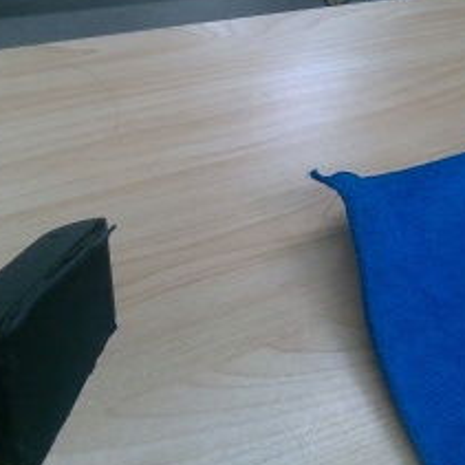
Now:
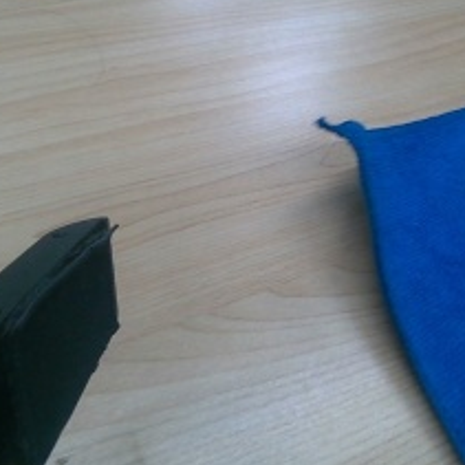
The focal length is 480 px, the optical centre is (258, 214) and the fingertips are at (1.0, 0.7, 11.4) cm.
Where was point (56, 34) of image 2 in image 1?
[76, 88]
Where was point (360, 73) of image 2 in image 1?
[365, 122]
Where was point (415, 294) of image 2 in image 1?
[402, 333]
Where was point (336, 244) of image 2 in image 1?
[336, 299]
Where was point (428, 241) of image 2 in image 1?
[420, 282]
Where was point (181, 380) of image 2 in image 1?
[183, 435]
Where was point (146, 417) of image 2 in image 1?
out of view
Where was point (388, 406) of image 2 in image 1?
[381, 464]
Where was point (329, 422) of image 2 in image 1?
out of view
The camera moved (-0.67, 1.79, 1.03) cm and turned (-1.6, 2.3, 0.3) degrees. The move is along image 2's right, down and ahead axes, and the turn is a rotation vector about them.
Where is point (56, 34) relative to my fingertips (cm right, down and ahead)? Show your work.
Match in image 1: (76, 88)
Lens distortion: small
Without the rotation = (76, 88) rotated by (1.6, -2.3, -0.3) degrees = (51, 72)
Disparity in y = 72 − 34 = 38 px
Pixels from centre = 72 − 214 = -142 px
Depth = (focal length × move down − pixels from centre × move ahead) / disparity = (480 × 1.79 − (-142) × 1.03) / 38 = (859.2 − (-146.26)) / 38 = 1005.46 / 38 = 26.5 cm
Right of the camera ≈ -11.3 cm
Down from the camera ≈ -10.1 cm
Offset = (right, down, depth) − fingertips = (-11.3, -10.1, 26.5) − (1.0, 0.7, 11.4) = (-12.3, -10.8, 15.1) cm
Would the fingertips close on that exact spot? no
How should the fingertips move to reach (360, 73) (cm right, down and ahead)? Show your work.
Match in image 1: (365, 122)
Lens distortion: small
Without the rotation = (365, 122) rotated by (1.6, -2.3, -0.3) degrees = (345, 108)
Disparity in y = 108 − 73 = 35 px
Pixels from centre = 108 − 214 = -106 px
Depth = (focal length × move down − pixels from centre × move ahead) / disparity = (480 × 1.79 − (-106) × 1.03) / 35 = (859.2 − (-109.18)) / 35 = 968.38 / 35 = 27.7 cm
Right of the camera = (x − centre x) × depth / focal length = (360 − 258) × 27.7 / 480 = 5.9 cm
Down from the camera = (y − centre y) × depth / focal length = (73 − 214) × 27.7 / 480 = -8.1 cm
Offset = (right, down, depth) − fingertips = (5.9, -8.1, 27.7) − (1.0, 0.7, 11.4) = (4.9, -8.8, 16.3) cm
Would the fingertips close on that exact spot? no
